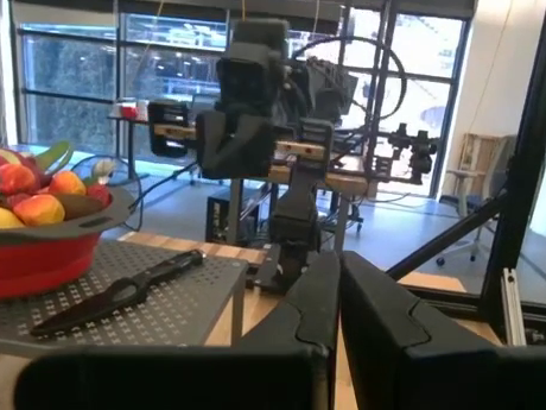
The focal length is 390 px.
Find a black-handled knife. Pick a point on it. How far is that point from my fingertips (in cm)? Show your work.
Where the fingertips would meet: pixel (344, 268), depth ≈ 11.0 cm
Black-handled knife: pixel (121, 295), depth ≈ 34.6 cm
Forward = object depth - fingertip depth = 34.6 - 11.0 = 23.6 cm
Right of the fingertips ≈ -17.9 cm
Down from the fingertips ≈ 6.6 cm
Total distance = √(forward² + right² + down²) = √(23.6² + (-17.9)² + 6.6²) = 30.3 cm
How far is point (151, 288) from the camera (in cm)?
39.1
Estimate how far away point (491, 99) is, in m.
3.960
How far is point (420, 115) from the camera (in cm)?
437.1
